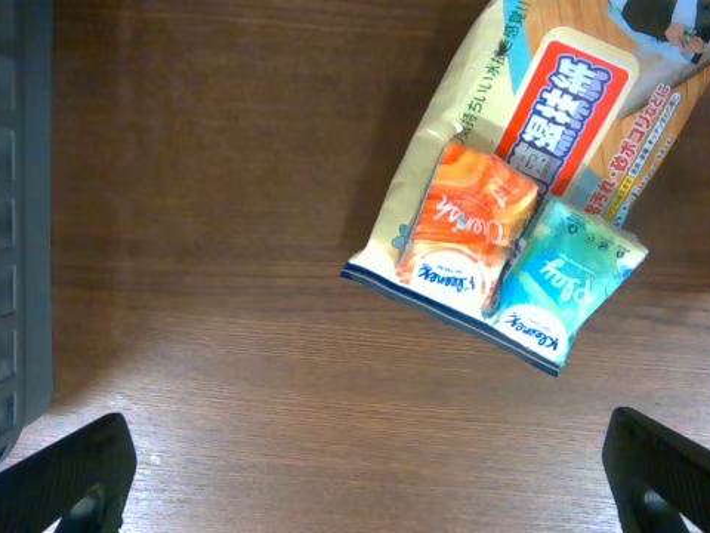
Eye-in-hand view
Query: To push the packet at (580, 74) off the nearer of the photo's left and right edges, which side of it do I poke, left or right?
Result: left
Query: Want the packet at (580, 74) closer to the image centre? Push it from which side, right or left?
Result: right
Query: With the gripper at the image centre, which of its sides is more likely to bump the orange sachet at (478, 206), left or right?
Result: right
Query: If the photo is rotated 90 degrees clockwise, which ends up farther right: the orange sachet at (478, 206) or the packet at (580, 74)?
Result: the packet
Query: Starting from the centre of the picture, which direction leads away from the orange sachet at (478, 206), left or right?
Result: left
